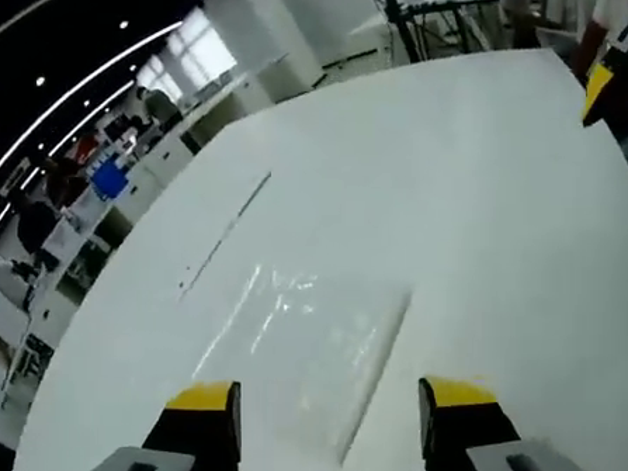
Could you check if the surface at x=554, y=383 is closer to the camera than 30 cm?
Yes.
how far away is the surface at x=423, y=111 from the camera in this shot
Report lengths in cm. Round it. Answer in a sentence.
It's 46 cm away.
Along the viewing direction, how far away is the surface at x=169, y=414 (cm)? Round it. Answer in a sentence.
It's roughly 8 cm from the lens.
